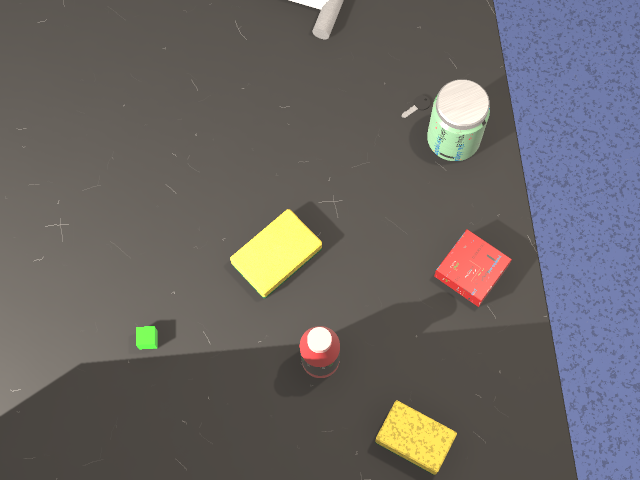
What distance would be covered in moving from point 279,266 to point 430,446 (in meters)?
0.31

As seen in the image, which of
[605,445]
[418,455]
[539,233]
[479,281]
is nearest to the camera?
[418,455]

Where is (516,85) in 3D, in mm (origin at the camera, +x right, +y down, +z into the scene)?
(464, -365, 2265)

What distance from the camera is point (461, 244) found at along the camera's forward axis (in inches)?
51.46

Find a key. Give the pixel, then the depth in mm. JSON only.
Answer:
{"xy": [418, 105], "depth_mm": 1411}

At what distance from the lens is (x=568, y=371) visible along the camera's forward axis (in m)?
2.03

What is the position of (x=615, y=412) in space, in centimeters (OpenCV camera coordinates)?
(61.5, 35.9, 199.7)

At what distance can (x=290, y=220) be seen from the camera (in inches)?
52.27

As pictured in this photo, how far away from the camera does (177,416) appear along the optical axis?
4.137 feet

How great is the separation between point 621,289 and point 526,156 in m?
0.37

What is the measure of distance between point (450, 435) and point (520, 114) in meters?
1.20

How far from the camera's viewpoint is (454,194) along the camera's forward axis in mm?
1365

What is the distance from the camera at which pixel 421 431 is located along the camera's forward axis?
3.990 ft

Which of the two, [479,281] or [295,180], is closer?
[479,281]

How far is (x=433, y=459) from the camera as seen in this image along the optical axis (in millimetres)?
1204

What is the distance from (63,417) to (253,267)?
31.8cm

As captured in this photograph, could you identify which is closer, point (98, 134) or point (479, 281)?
point (479, 281)

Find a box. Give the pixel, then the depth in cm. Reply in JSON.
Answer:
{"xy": [472, 267], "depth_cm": 129.5}

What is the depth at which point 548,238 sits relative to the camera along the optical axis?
2132 millimetres
